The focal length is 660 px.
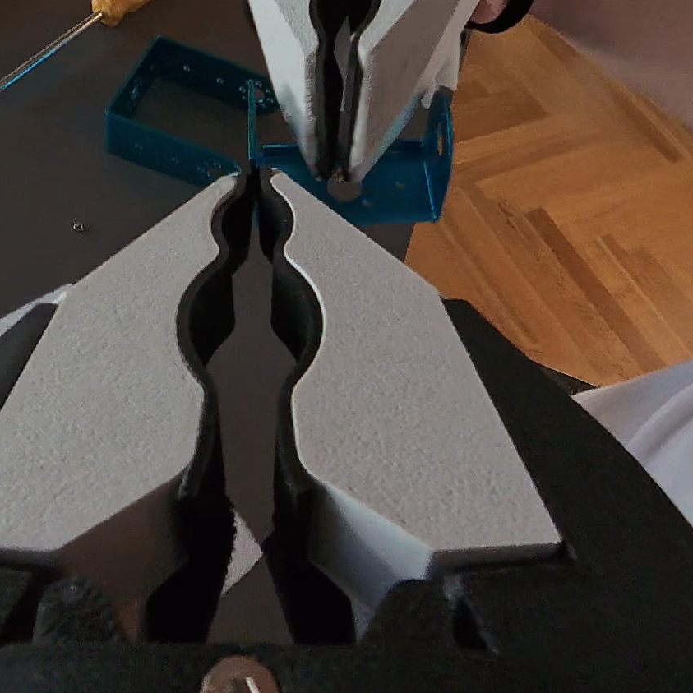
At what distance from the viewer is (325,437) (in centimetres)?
7.8

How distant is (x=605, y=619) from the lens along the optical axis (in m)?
0.07

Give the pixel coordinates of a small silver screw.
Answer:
(341, 188)

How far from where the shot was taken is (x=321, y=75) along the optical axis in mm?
134

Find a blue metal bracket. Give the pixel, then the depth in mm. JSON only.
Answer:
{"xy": [398, 187], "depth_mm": 152}

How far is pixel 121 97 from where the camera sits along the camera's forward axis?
26.2 cm

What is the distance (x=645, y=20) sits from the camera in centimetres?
26.4
